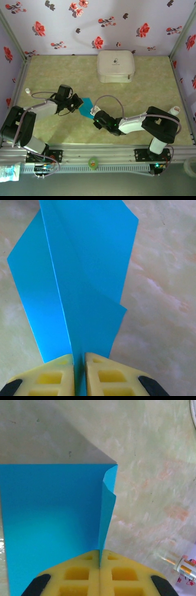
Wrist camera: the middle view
What translation, sideways and vertical only, points the jaws at the creased paper at (84, 273)? Answer in a sentence.
Answer: Move 4 mm right and 36 mm up.
